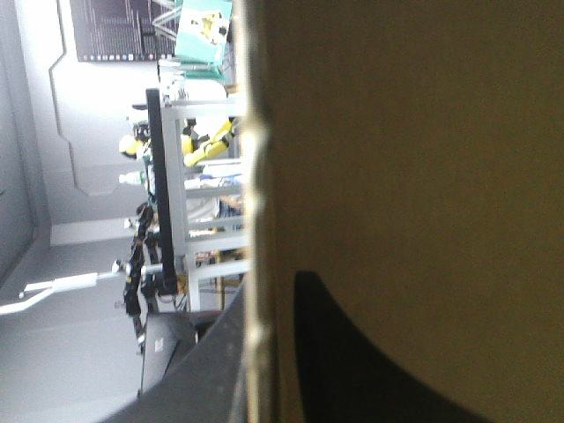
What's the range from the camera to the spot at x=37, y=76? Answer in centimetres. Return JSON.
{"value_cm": 469.3}
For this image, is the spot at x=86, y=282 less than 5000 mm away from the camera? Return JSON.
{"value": true}
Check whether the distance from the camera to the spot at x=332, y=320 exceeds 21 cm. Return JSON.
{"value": false}
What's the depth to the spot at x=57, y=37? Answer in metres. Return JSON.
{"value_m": 4.609}
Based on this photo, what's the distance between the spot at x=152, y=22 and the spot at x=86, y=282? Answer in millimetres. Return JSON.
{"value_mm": 1753}
